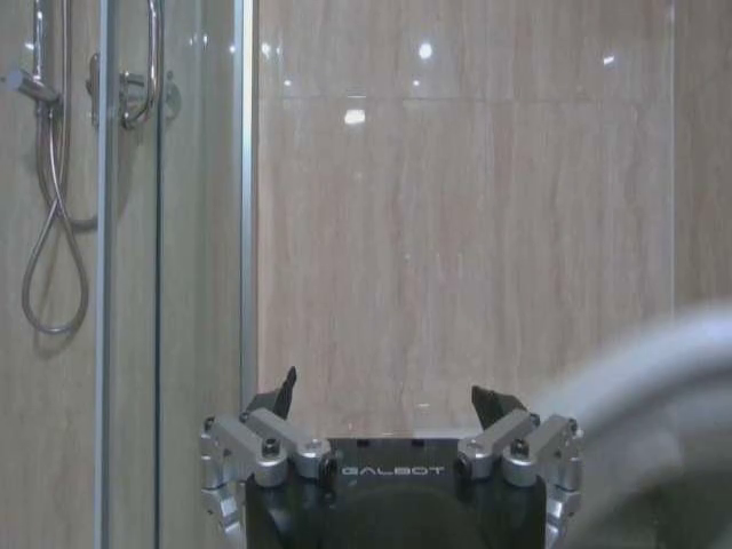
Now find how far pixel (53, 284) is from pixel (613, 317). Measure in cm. 142.8 cm.
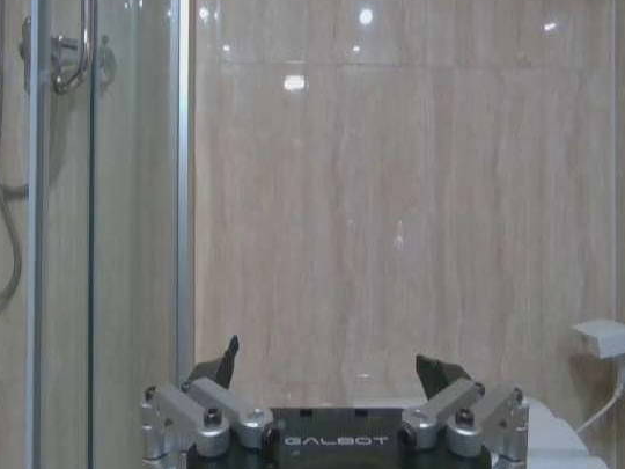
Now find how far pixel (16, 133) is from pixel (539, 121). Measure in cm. 117.8 cm.
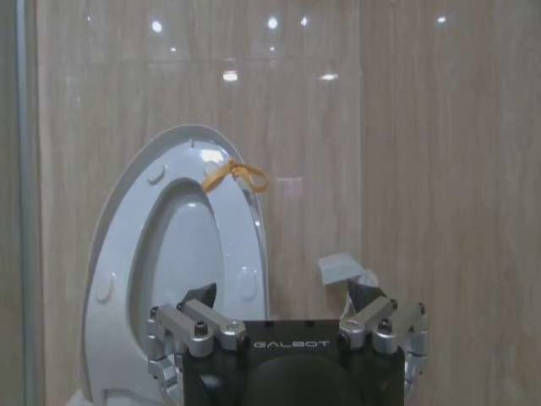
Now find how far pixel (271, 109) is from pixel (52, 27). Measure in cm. 76.4 cm.
